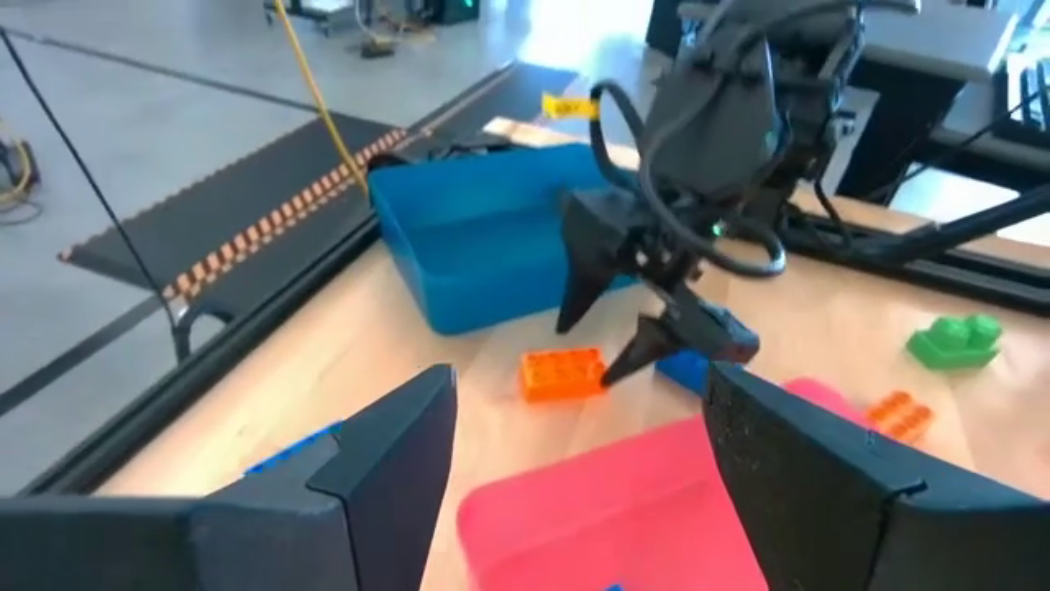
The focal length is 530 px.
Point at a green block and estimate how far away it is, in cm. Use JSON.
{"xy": [954, 345], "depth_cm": 44.9}
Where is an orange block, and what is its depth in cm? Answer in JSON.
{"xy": [560, 375], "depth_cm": 39.4}
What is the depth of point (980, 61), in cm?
71.5
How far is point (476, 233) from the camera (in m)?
0.553
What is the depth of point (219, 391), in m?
0.376
